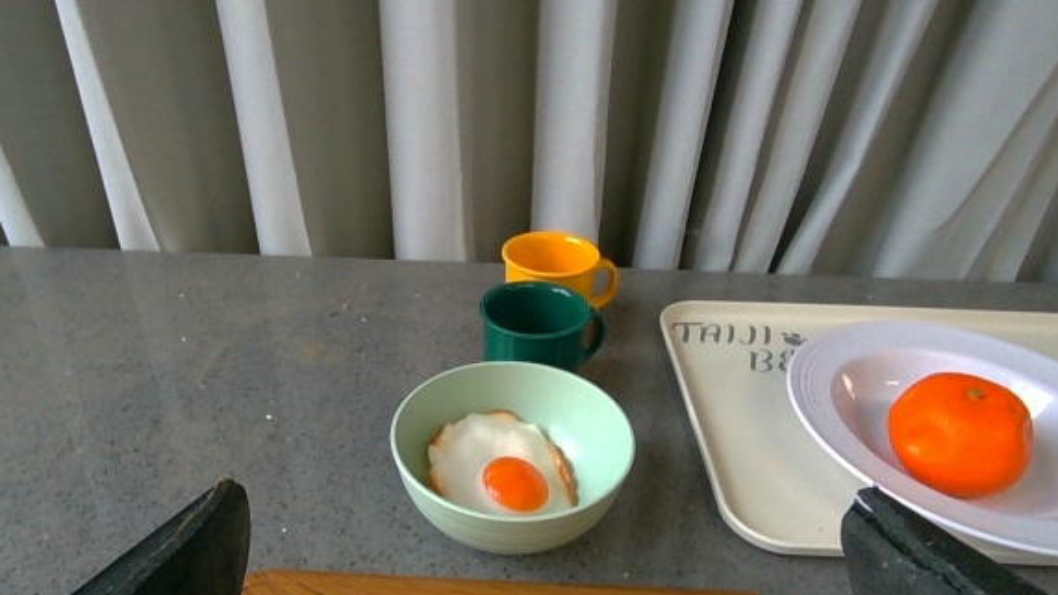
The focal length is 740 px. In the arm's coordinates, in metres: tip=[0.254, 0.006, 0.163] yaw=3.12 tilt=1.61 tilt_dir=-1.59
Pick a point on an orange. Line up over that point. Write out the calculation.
Orange: at (958, 429)
Spot straight below the gripper: below the image
Gap right in the image ≈ 0.264 m
Gap up in the image ≈ 0.259 m
Image right, in the arm's axes = (cos(yaw), sin(yaw)) = (cos(3.12), sin(3.12)) = (-1.000, 0.022)
Image up, in the arm's axes = (-sin(yaw), cos(yaw)) = (-0.022, -1.000)
Move = gap right * image right + gap up * image up = 0.264 * (-1.000, 0.022) + 0.259 * (-0.022, -1.000) = (-0.270, -0.253) m
New position = tip + move = (0.254, 0.006) + (-0.270, -0.253) = (-0.016, -0.247) m
Distance to move = sqrt((-0.270)^2 + (-0.253)^2) = 0.370 m
Already lined up (within 0.02 m)? 0.370 >= 0.02, so no
